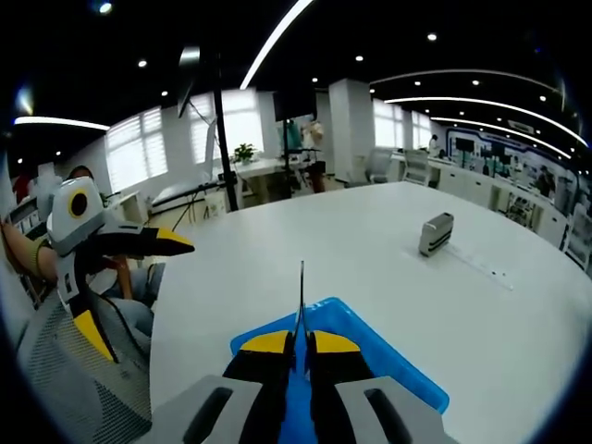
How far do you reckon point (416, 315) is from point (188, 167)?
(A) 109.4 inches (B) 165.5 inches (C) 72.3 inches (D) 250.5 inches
(B) 165.5 inches

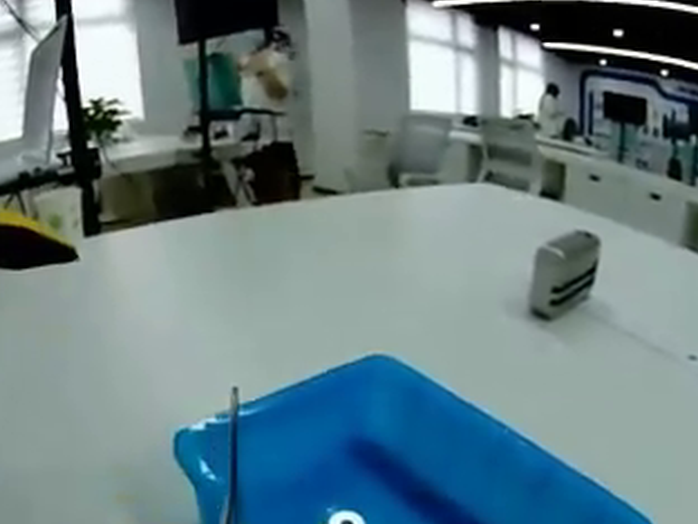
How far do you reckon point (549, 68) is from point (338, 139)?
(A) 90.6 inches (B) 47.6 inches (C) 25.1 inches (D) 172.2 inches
(D) 172.2 inches

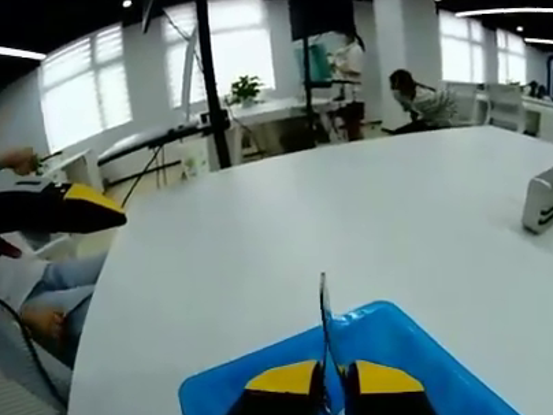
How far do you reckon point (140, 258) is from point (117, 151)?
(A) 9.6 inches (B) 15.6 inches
(B) 15.6 inches

